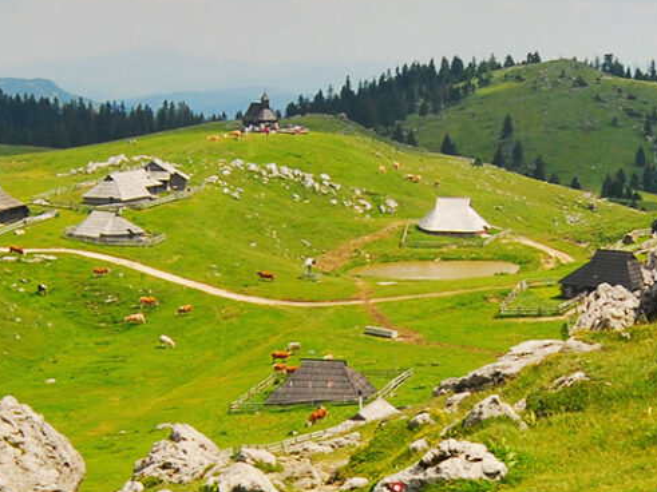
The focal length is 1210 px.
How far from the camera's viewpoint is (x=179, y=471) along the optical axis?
4148 centimetres

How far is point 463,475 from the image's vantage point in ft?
82.4

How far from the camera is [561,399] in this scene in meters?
31.3

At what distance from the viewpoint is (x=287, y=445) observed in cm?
4615

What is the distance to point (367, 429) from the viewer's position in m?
45.3

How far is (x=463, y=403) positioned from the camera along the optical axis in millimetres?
37614

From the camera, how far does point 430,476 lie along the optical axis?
2552 centimetres

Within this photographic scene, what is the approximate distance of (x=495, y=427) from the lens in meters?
30.4
